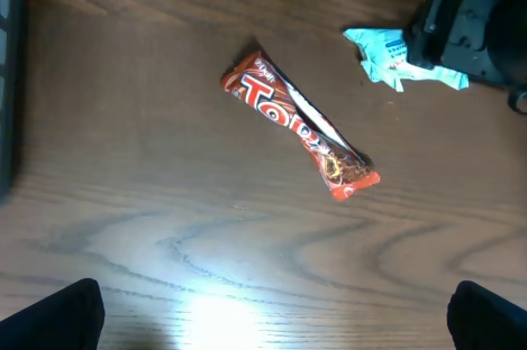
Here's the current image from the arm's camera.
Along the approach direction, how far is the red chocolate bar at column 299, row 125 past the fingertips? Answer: Looks like 24.5 cm.
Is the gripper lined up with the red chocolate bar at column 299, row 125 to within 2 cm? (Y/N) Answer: N
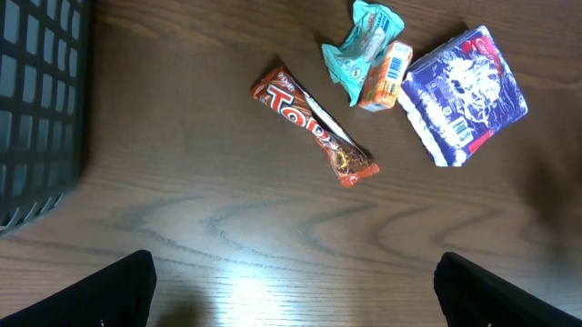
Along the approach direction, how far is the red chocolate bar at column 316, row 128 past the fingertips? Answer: Looks like 25.8 cm.
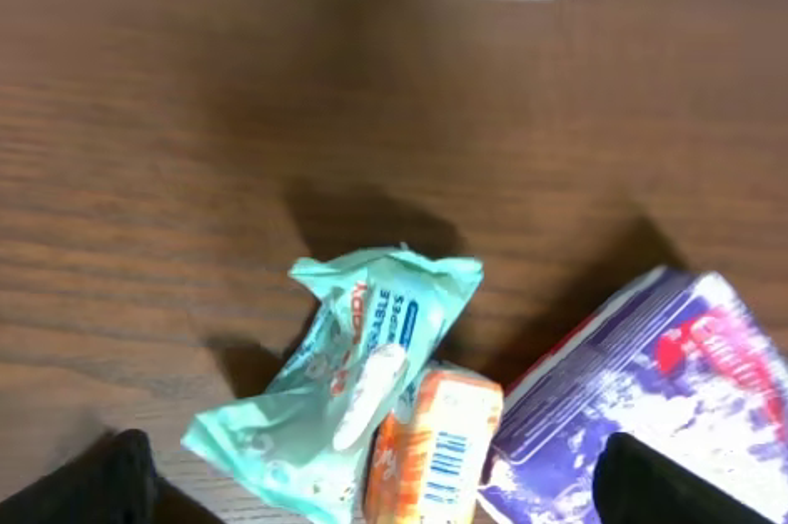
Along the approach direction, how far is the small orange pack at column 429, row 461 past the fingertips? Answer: Looks like 6.6 cm.
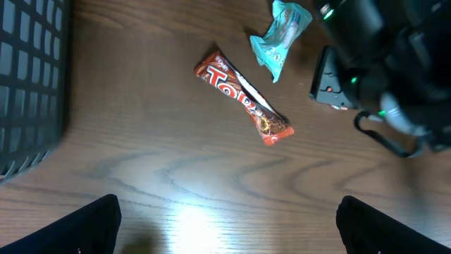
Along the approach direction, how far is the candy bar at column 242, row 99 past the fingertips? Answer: Looks like 24.4 cm.
